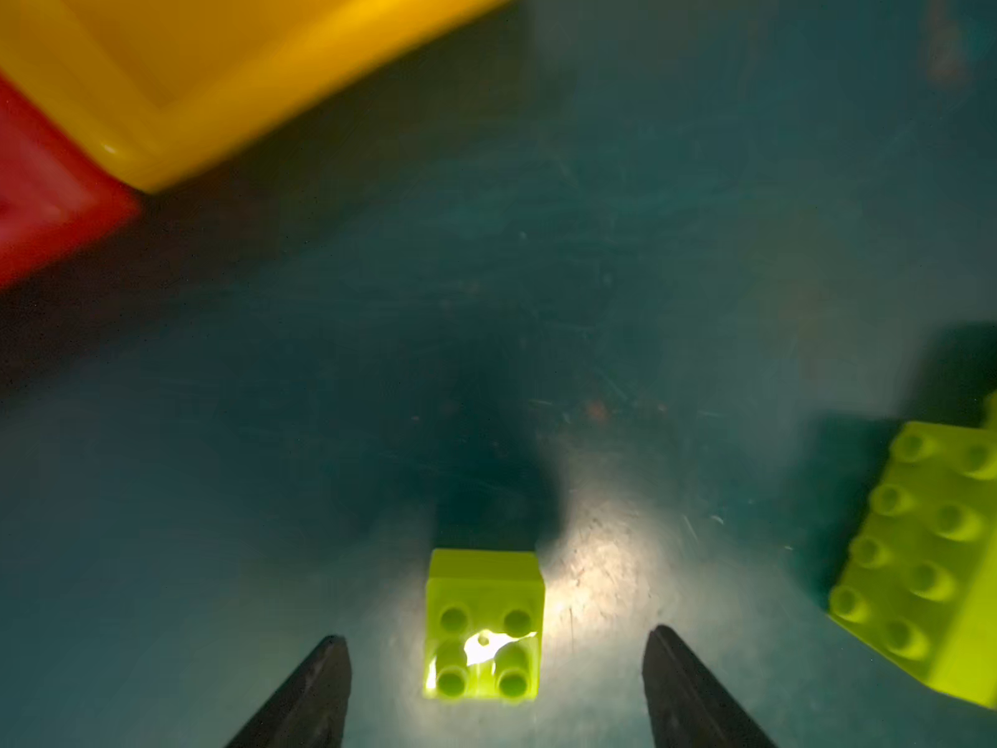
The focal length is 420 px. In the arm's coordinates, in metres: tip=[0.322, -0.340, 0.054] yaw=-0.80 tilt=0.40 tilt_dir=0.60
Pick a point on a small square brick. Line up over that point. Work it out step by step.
Small square brick: at (484, 581)
Spot straight below the gripper: (492, 603)
Error right in the picture ≈ -0.001 m
Error up in the picture ≈ 0.004 m
Picture right, in the arm's axes = (cos(yaw), sin(yaw)) = (cos(-0.80), sin(-0.80)) = (0.697, -0.717)
Picture up, in the arm's axes = (-sin(yaw), cos(yaw)) = (0.717, 0.697)
Move = error right · picture right + error up · picture up = -0.001 · (0.697, -0.717) + 0.004 · (0.717, 0.697) = (0.002, 0.004) m
New position = tip + move = (0.322, -0.340) + (0.002, 0.004) = (0.324, -0.336) m
Distance to move = √(0.002² + 0.004²) = 0.004 m
Lined up before moving (within 0.02 m)? 0.004 < 0.02, so yes
